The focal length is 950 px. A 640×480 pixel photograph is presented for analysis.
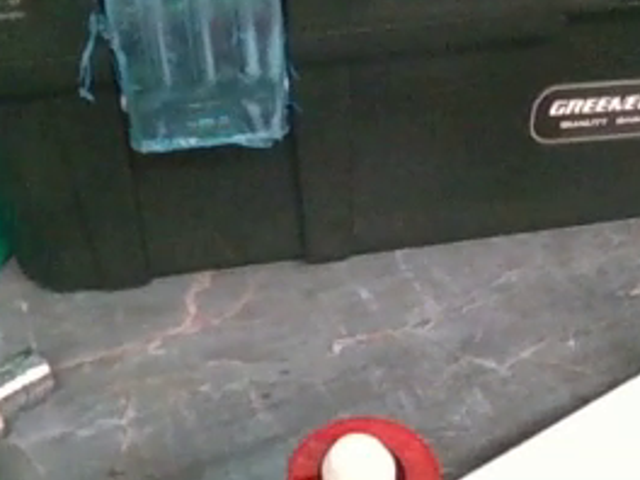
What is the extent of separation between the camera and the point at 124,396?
0.978 ft

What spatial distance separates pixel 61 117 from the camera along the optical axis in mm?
280

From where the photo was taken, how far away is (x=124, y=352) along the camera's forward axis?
0.313 meters

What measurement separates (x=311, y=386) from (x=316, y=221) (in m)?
0.059

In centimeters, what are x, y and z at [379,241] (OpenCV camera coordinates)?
(2.1, 0.0, 33.7)

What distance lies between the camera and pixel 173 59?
26.6 centimetres

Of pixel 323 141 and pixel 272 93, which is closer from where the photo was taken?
pixel 272 93

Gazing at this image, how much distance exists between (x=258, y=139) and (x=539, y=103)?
0.094m

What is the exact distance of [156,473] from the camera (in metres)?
0.274

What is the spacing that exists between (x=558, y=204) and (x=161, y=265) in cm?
14.3

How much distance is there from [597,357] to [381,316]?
2.80 inches

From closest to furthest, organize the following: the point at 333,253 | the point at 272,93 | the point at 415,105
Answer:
the point at 272,93 < the point at 415,105 < the point at 333,253

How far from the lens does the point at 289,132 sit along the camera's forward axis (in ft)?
0.981

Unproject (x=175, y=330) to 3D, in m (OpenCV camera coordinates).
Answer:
(-0.048, 0.030, 0.320)

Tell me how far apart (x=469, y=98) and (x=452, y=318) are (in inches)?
2.88

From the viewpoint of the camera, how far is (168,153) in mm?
298

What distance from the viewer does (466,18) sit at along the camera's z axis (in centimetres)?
27.6

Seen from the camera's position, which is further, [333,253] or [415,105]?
[333,253]

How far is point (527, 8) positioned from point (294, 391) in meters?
0.136

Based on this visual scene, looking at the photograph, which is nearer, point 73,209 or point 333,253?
point 73,209

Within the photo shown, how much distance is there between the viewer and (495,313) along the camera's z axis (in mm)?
316

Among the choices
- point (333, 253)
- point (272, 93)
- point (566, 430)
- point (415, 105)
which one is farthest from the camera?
point (333, 253)

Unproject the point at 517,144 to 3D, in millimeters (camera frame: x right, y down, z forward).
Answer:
(67, -33, 317)
